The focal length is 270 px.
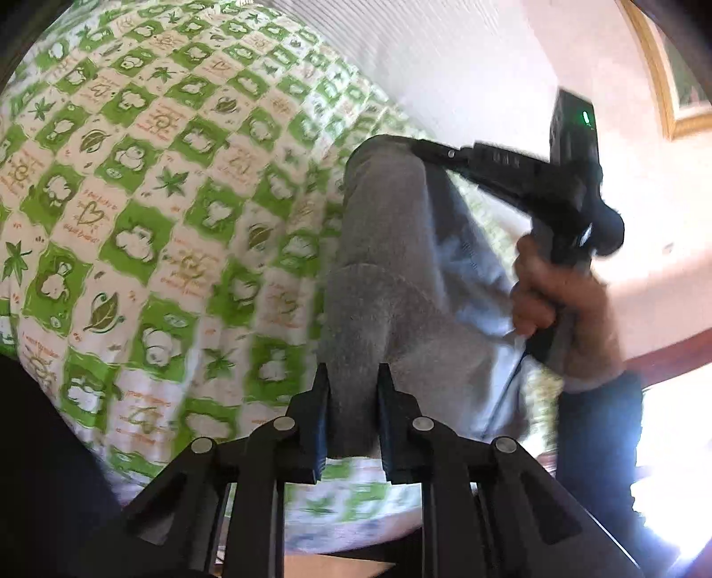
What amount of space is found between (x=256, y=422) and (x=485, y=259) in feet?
0.76

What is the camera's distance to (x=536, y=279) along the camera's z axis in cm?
15.5

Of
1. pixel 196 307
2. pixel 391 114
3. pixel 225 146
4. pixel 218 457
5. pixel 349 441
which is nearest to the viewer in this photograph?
pixel 218 457

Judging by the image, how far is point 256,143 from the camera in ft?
0.64

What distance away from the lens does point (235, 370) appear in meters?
0.15

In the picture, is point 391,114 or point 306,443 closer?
point 306,443

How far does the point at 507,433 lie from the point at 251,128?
1.301ft

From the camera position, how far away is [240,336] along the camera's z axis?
164 mm

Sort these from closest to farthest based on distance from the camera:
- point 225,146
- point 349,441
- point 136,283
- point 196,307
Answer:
point 349,441
point 136,283
point 196,307
point 225,146

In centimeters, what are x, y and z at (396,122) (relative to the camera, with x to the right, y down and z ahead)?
(6.9, -27.4, 35.8)

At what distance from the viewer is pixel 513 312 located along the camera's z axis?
17.3 cm

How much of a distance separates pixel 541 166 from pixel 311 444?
0.18 m

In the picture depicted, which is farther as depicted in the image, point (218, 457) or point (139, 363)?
point (139, 363)

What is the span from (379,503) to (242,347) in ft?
0.52

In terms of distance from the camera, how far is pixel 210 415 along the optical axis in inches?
5.31

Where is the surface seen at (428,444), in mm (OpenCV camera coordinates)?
(22, 42, 69)

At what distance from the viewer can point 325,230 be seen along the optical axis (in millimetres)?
235

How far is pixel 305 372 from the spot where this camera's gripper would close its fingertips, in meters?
0.06

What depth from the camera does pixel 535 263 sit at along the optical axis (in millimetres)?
154

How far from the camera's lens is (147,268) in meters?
0.13

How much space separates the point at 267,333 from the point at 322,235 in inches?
3.99

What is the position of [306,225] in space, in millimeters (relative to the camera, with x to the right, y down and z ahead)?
(-39, -62, 225)

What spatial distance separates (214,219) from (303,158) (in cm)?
12.0

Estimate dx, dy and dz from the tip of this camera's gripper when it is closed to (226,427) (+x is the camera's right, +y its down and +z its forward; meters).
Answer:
(-0.073, 0.041, 0.005)

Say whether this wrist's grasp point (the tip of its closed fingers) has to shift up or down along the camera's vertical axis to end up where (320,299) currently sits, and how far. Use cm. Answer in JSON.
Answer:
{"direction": "up", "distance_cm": 3.4}

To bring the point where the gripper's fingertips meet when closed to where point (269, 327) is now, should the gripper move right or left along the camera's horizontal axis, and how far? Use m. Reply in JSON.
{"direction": "left", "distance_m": 0.055}

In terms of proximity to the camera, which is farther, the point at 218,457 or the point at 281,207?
the point at 281,207
